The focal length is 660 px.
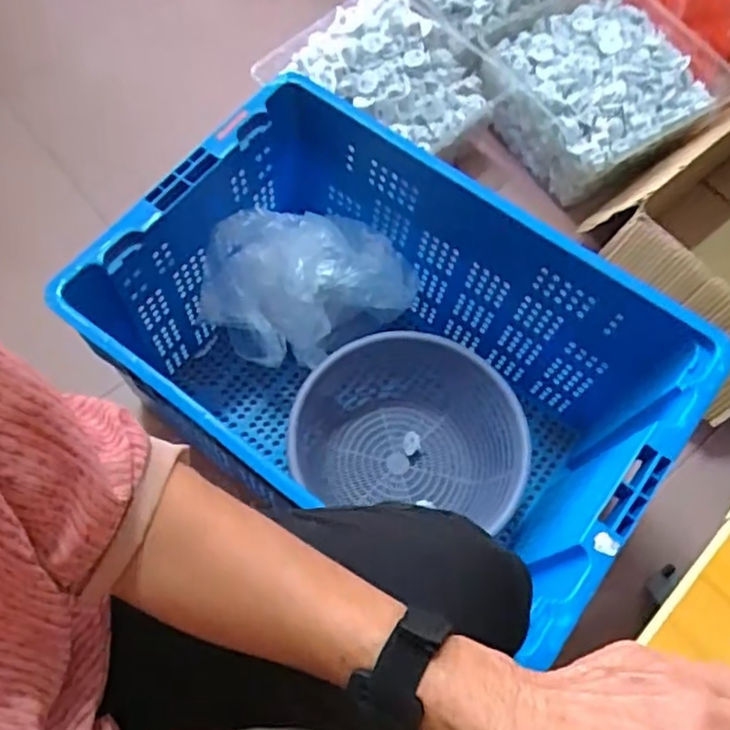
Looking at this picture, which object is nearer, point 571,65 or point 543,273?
point 543,273

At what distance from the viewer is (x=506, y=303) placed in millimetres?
837

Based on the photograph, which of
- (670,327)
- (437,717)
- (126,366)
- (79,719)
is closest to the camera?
(437,717)

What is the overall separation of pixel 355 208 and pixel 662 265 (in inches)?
16.23

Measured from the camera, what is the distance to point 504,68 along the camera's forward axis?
3.474 ft

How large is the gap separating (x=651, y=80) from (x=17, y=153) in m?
1.26

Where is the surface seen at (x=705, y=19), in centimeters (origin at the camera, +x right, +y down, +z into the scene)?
(57.8, -58.6, 118.9)

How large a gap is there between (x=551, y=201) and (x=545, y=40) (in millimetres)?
245

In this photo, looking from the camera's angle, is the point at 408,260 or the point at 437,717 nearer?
the point at 437,717

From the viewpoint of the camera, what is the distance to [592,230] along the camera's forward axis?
101.0cm

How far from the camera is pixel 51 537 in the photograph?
0.30 metres

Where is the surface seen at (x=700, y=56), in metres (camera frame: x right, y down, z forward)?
(0.529, -0.486, 1.101)

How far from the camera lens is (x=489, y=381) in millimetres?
926

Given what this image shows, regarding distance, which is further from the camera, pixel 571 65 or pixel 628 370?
pixel 571 65

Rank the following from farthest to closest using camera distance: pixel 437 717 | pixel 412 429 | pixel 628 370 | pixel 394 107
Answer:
1. pixel 394 107
2. pixel 412 429
3. pixel 628 370
4. pixel 437 717

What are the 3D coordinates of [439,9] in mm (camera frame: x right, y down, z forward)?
(117, -568, 1090)

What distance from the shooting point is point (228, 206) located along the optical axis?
809mm

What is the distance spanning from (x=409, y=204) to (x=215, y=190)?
0.762ft

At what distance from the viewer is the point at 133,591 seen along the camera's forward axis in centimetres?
33.9

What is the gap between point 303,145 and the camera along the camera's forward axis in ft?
2.81

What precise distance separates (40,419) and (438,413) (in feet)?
2.32

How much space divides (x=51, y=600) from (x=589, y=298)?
24.02 inches

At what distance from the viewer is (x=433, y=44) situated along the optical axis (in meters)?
1.03
